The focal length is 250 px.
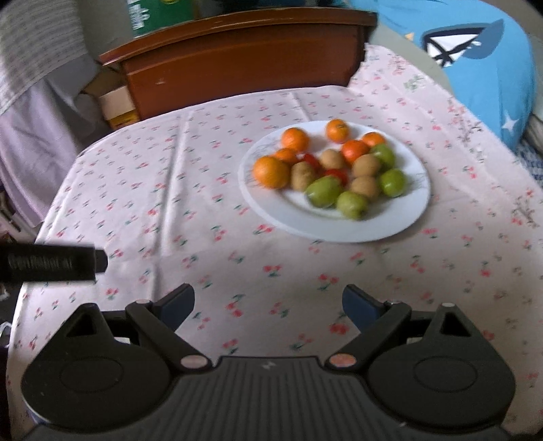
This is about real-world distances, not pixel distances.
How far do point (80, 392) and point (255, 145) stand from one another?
0.975 feet

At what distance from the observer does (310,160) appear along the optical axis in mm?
257

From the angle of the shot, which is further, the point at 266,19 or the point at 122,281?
the point at 266,19

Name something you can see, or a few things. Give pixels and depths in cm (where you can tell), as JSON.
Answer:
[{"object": "white plate", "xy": [339, 224], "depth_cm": 21.4}, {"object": "blue cushion", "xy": [482, 68]}, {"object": "brown wooden headboard", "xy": [238, 58], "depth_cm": 36.9}]

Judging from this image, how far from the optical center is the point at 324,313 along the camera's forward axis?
0.569ft

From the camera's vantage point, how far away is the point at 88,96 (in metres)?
0.458

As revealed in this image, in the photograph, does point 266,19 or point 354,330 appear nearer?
point 354,330

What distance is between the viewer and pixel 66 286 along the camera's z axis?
0.208m

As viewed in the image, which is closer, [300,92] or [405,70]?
[405,70]

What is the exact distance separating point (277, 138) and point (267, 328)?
0.754ft

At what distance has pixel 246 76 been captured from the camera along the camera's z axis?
1.311 feet

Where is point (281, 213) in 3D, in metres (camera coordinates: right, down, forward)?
(0.012, -0.013, 0.225)

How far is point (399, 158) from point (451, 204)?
8.3 cm

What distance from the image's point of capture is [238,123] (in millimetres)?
364

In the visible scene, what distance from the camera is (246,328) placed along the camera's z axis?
174 millimetres

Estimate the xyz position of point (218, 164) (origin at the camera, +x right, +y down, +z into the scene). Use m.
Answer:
(-0.062, -0.079, 0.305)

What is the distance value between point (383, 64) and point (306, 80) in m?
0.153

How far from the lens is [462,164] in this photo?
228mm
